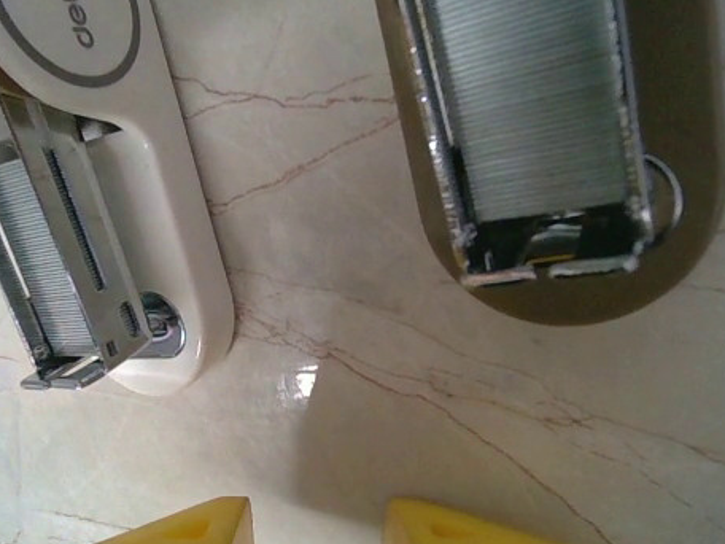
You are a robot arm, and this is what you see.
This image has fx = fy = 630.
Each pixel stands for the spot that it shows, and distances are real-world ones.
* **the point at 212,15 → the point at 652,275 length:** 6 cm.
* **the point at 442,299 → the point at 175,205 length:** 4 cm.
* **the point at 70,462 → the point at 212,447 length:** 4 cm.
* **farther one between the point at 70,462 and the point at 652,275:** The point at 70,462.
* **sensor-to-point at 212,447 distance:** 10 cm.
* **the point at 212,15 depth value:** 8 cm.
